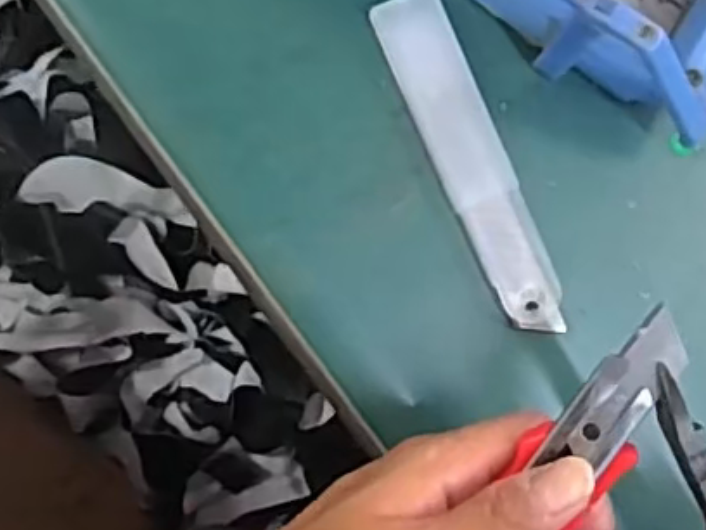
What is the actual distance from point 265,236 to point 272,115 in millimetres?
43

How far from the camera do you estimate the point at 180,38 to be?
35.7cm

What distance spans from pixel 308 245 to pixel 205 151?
0.049 m

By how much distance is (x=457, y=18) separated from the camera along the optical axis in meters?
0.359

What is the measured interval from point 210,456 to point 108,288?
0.614ft

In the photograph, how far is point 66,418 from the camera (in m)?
0.922

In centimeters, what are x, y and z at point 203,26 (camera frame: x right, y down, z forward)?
(-5.1, -8.4, 35.8)

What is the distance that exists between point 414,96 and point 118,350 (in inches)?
25.18

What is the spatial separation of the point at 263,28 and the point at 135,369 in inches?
25.18

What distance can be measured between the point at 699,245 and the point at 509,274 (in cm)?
7.8

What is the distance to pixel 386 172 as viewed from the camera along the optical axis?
14.21 inches

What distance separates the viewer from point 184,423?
0.965m

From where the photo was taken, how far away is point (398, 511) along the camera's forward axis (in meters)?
0.281

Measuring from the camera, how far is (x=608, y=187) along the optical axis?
1.198 feet

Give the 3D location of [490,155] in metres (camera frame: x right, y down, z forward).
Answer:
(0.051, -0.040, 0.354)

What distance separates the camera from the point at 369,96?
0.360m

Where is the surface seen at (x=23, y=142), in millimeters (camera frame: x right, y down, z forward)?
(-282, -105, 899)

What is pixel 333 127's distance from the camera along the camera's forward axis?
0.359 meters
